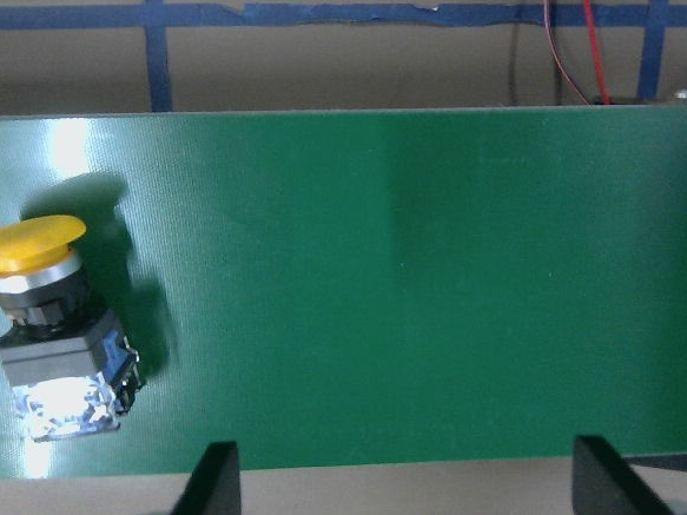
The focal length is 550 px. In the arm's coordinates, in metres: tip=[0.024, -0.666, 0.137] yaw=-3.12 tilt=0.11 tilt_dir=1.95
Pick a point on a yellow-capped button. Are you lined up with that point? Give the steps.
Yellow-capped button: at (31, 245)
Spot straight below the gripper: (383, 355)
Error right in the picture ≈ -0.122 m
Error up in the picture ≈ 0.057 m
Picture right, in the arm's axes = (cos(yaw), sin(yaw)) = (cos(-3.12), sin(-3.12)) = (-1.000, -0.022)
Picture up, in the arm's axes = (-sin(yaw), cos(yaw)) = (0.022, -1.000)
Move = error right × picture right + error up × picture up = -0.122 × (-1.000, -0.022) + 0.057 × (0.022, -1.000) = (0.123, -0.054) m
Goal = tip + move = (0.024, -0.666) + (0.123, -0.054) = (0.147, -0.720) m
Length of the move = √(0.123² + (-0.054)²) = 0.134 m
Lined up (within 0.02 m)? 0.134 ≥ 0.02, so no
